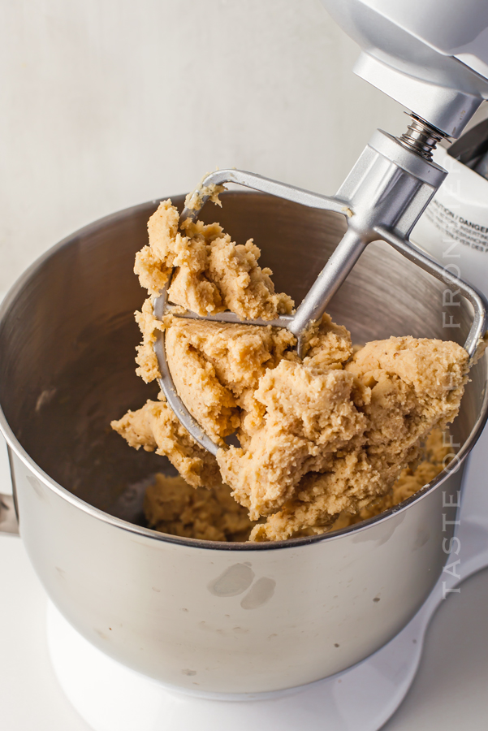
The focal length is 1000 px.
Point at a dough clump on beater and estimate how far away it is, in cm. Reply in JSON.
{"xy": [278, 393], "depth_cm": 40.7}
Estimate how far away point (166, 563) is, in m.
0.383
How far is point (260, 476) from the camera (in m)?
0.412
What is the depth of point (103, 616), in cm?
42.3
